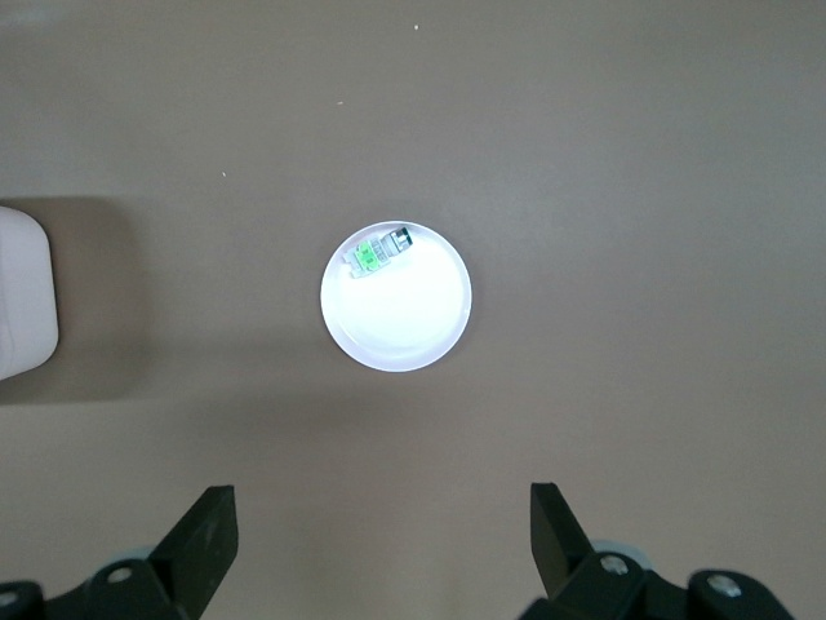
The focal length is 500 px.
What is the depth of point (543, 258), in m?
0.626
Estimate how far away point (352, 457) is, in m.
0.649
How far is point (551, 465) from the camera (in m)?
0.653
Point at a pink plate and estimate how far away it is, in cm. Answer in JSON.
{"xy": [413, 323], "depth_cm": 62.8}
